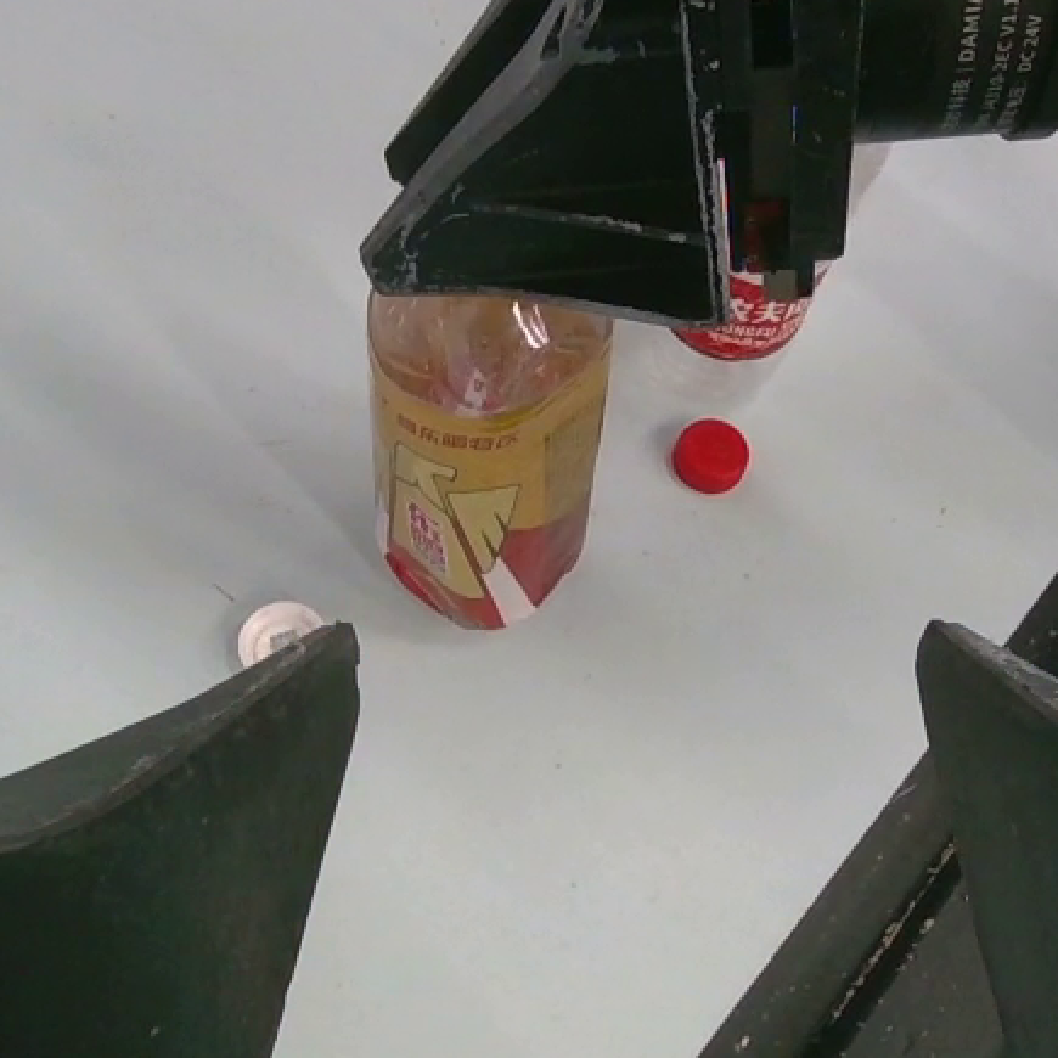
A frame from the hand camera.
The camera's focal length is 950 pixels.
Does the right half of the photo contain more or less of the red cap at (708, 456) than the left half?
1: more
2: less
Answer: 1: more
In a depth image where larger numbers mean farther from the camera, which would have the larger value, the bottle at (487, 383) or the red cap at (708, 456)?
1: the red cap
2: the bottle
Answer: 1: the red cap
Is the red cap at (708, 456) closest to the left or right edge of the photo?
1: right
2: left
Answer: 1: right
